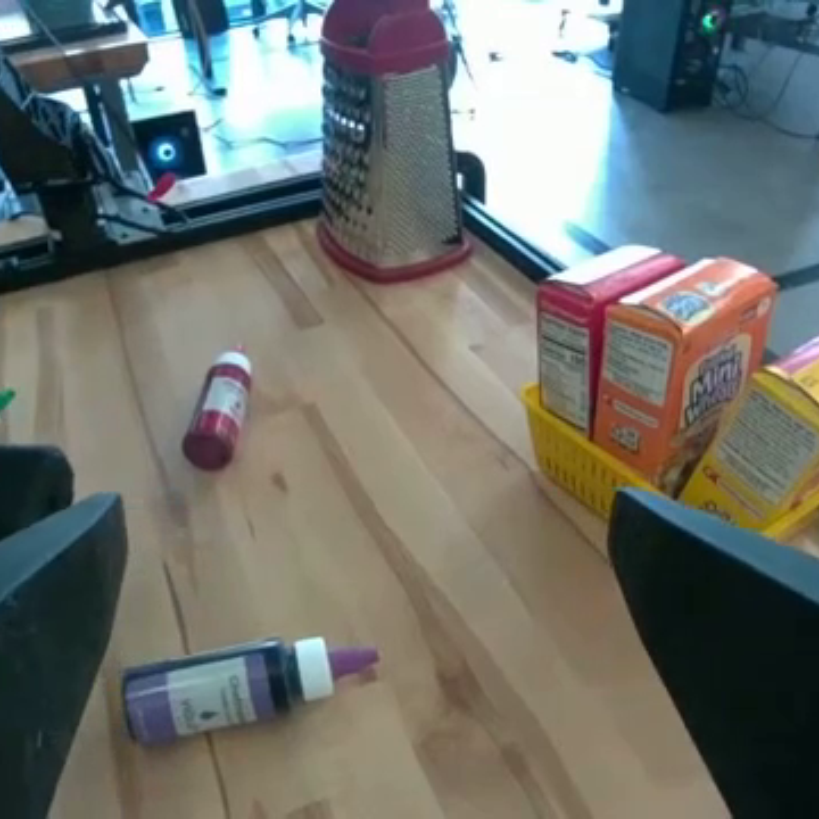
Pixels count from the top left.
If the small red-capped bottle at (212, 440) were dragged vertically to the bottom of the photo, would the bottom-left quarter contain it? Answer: yes
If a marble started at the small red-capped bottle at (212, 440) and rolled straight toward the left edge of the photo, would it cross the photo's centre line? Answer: no
